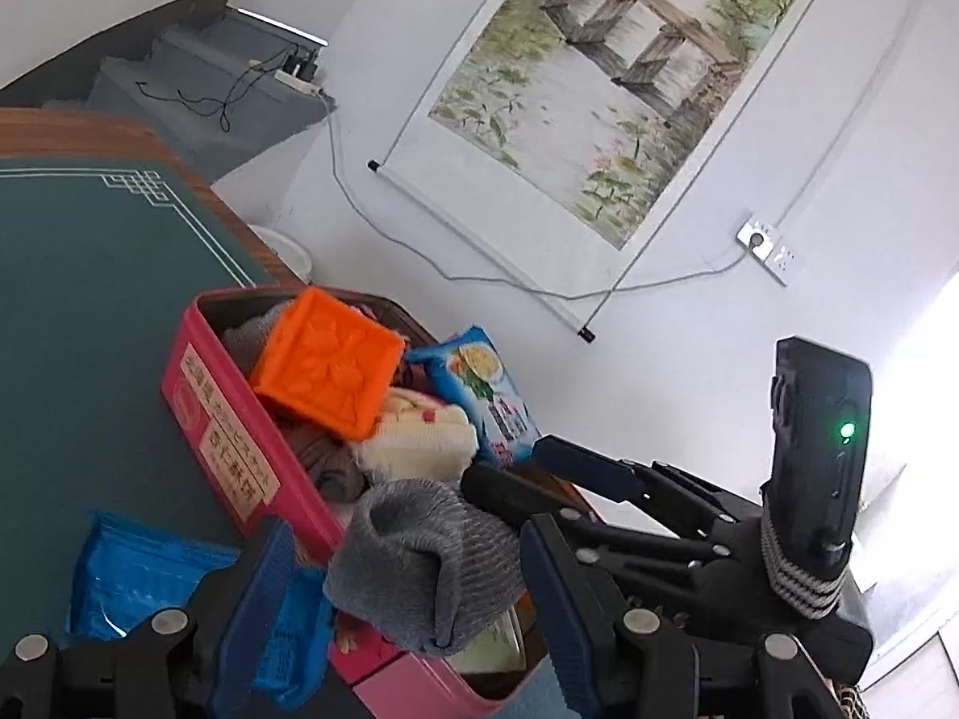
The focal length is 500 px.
How much is the width of the orange embossed plastic cube at (327, 373), in inches? No need to be exact.
The orange embossed plastic cube at (327, 373): about 2 inches.
Compare the depth of the grey ribbed knit sock at (420, 567) and the orange embossed plastic cube at (327, 373); which is closer to the camera?
The grey ribbed knit sock is closer.
how far apart the grey ribbed knit sock at (420, 567) and the orange embossed plastic cube at (327, 373)
(Unit: inches) No need to be exact.
It's about 4 inches.
Which is nearer to the camera, would you say: the blue crinkled plastic packet at (134, 575) or the pink rectangular tin box at (218, 425)?
The blue crinkled plastic packet is closer.
